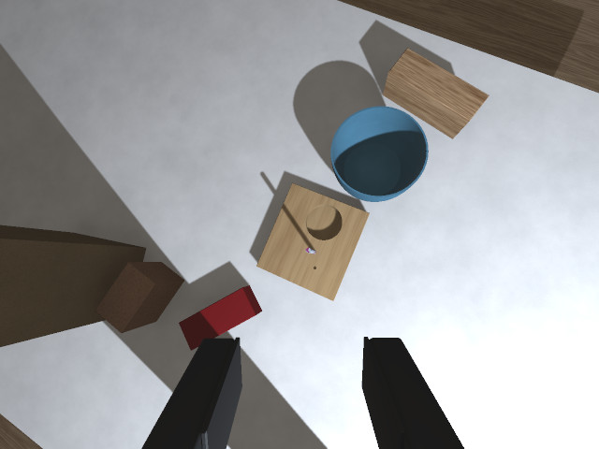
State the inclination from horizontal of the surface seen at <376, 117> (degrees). 86
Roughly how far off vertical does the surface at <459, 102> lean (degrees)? 90
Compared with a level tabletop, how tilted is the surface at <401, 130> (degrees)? 82
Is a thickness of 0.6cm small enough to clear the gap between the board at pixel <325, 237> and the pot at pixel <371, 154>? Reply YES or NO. YES
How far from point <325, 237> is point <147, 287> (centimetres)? 22.6
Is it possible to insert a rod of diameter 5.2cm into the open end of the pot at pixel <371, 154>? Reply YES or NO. YES
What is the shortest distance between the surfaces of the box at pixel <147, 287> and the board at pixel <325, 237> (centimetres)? 11.0
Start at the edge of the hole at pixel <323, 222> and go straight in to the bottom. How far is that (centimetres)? 1.3
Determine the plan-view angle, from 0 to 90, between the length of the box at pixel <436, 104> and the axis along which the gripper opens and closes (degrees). 39
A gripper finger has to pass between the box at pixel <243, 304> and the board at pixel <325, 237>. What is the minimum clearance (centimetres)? 2.9
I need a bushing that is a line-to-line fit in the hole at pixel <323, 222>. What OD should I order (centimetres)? 4.7
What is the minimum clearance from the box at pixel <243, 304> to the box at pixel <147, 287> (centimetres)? 3.8
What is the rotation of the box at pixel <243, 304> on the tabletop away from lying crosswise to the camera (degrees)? 29
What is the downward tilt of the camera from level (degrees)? 80
